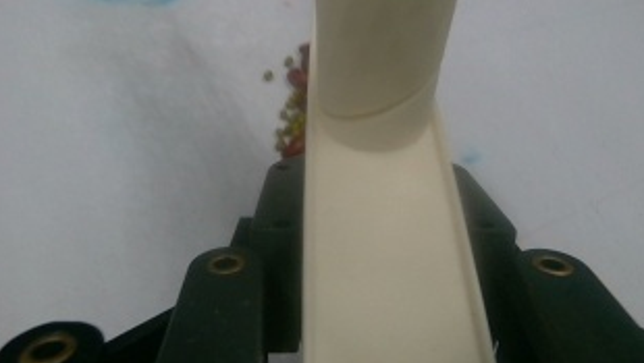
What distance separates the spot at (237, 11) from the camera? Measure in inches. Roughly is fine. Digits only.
10
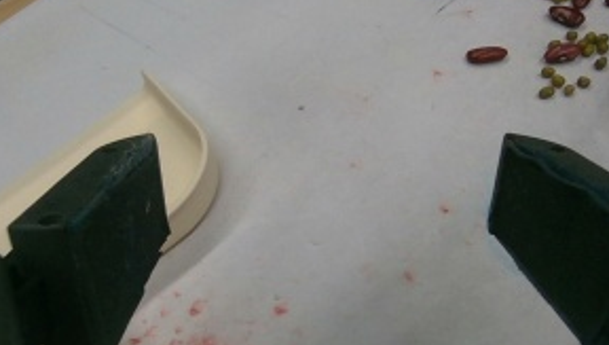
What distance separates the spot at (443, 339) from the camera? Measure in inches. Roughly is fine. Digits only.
5
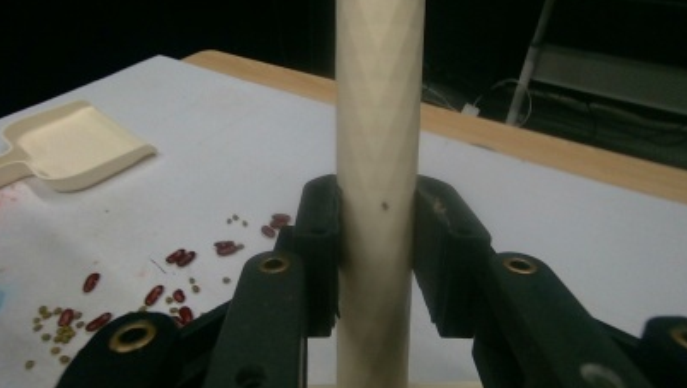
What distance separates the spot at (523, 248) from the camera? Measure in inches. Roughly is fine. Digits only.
12
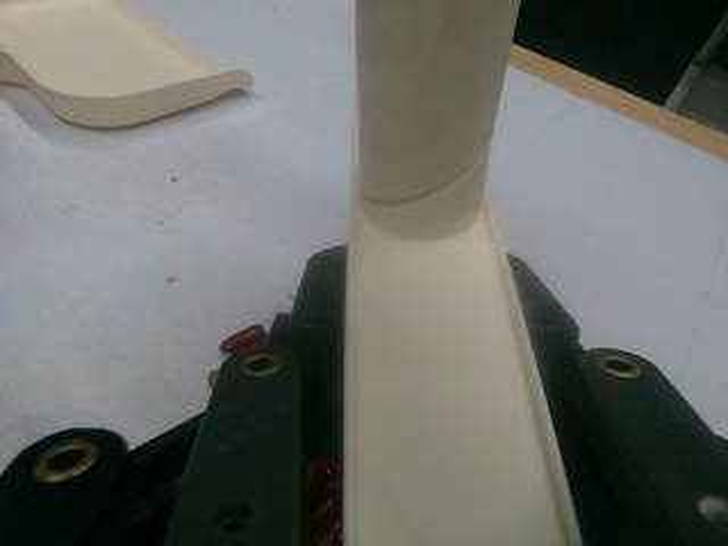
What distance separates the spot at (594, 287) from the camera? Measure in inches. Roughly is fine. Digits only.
9
